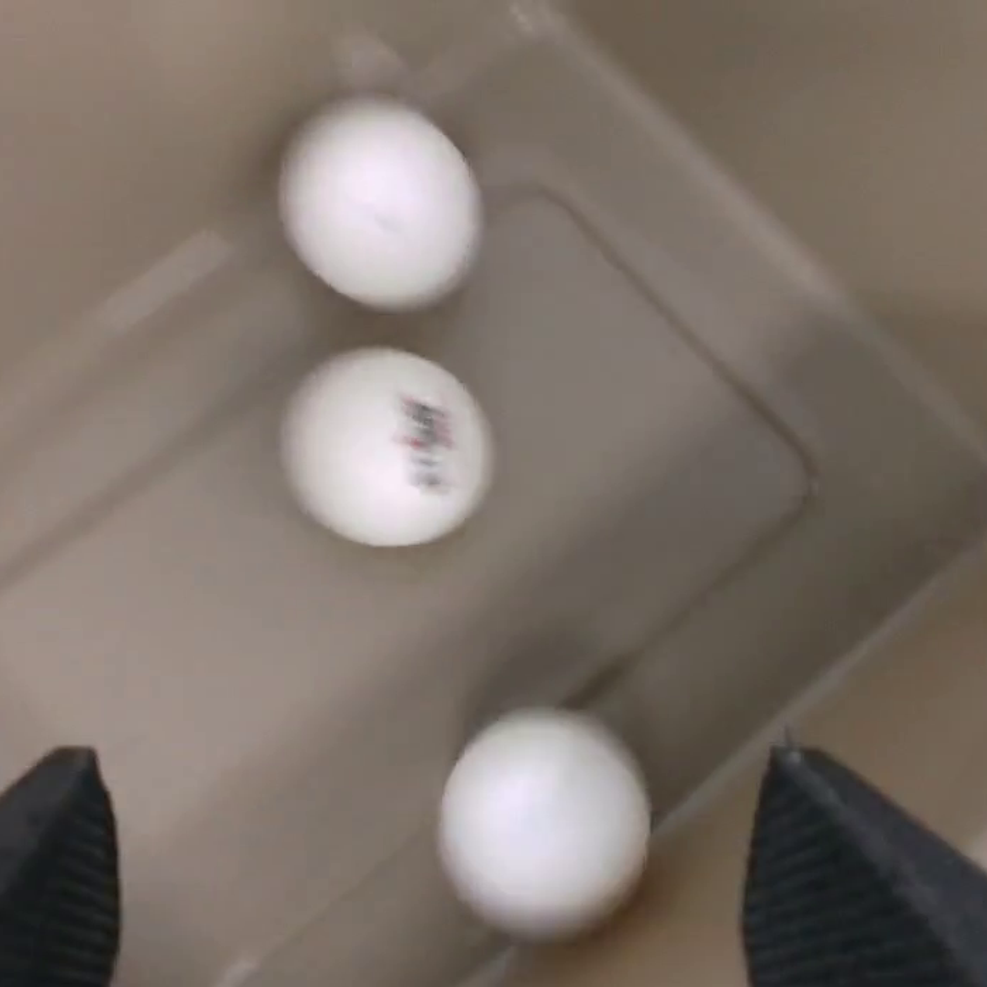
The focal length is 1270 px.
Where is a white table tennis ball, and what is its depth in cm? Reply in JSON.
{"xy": [387, 438], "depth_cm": 23.6}
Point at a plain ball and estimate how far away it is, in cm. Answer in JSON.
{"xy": [544, 804], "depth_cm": 23.1}
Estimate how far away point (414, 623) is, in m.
0.265
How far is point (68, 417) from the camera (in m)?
0.275
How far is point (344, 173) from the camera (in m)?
0.251
